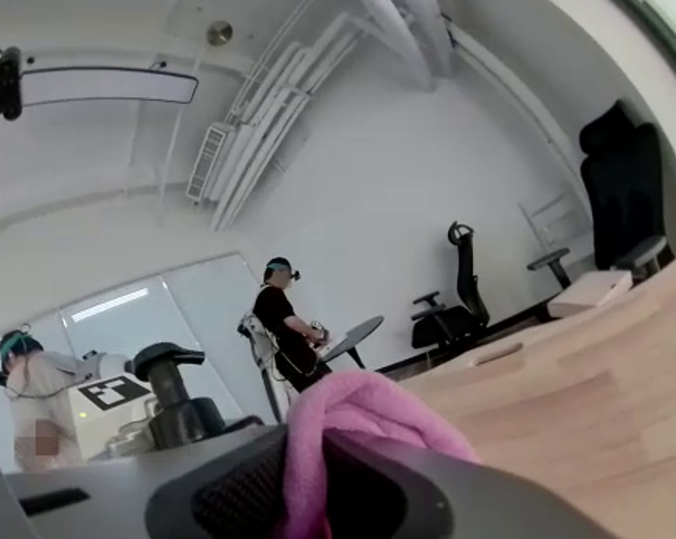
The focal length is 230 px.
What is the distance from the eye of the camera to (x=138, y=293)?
1834mm

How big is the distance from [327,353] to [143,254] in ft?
7.292

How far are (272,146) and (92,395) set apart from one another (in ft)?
8.721

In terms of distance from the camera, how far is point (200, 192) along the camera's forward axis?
2335 mm

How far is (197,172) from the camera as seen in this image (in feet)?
7.061

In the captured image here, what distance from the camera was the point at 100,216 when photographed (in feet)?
6.055

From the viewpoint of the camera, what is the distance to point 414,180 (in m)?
1.999

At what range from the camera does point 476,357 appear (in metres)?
0.477

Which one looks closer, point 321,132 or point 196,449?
point 196,449

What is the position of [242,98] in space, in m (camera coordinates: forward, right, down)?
(1.987, -0.861, -1.720)

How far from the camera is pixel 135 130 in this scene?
1684mm

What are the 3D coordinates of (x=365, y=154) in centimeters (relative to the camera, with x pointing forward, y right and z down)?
(217.1, 26.8, -108.8)

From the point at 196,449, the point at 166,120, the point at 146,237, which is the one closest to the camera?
the point at 196,449

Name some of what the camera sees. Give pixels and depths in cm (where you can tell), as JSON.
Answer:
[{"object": "dispenser", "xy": [171, 389]}, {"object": "cloth", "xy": [304, 460], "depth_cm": 7.5}]

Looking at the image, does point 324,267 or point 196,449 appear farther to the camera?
point 324,267

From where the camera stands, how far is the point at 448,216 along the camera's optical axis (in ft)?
6.270

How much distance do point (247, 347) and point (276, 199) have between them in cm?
181.7

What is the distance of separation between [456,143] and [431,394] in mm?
1976
